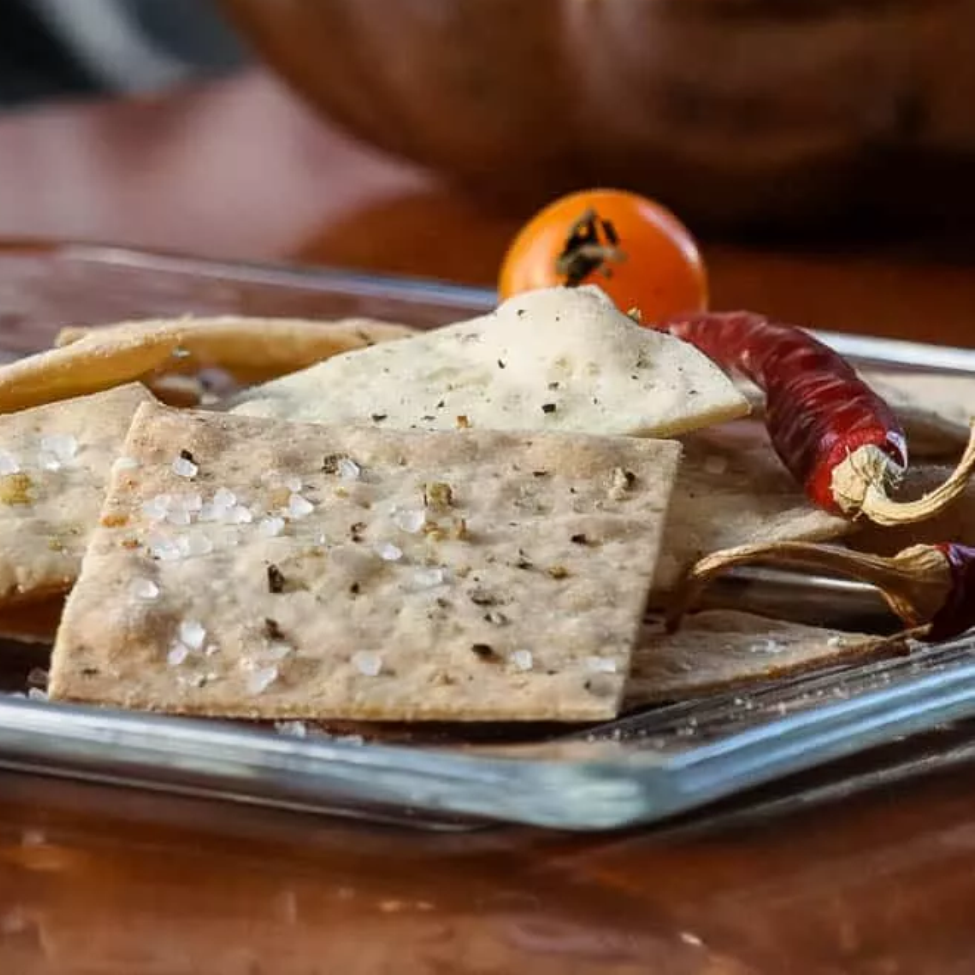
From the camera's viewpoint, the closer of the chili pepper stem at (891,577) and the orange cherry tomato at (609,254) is the chili pepper stem.
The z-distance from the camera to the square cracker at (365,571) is thirty-two centimetres.
